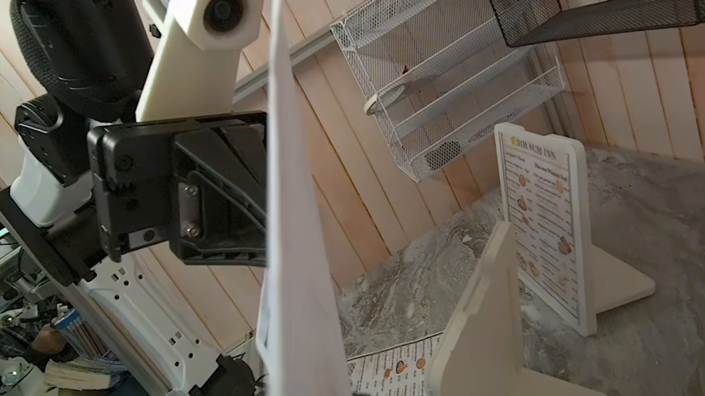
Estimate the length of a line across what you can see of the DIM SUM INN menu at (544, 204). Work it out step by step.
Real size ≈ 21.6 cm
Edge pixels: (539, 135), (554, 310)
Size in pixels = √((554 − 539)² + (310 − 135)²) = 176 px
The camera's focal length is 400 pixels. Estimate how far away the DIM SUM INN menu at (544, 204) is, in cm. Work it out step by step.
Distance from the camera = focal length × real size / size in pixels = 400 × 21.6 / 176 = 49.1 cm
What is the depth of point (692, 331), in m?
0.41
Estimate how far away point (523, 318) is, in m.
0.54
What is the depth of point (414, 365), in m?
0.57
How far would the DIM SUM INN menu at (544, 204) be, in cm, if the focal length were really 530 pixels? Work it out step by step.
Distance from the camera = focal length × real size / size in pixels = 530 × 21.6 / 176 = 65.0 cm
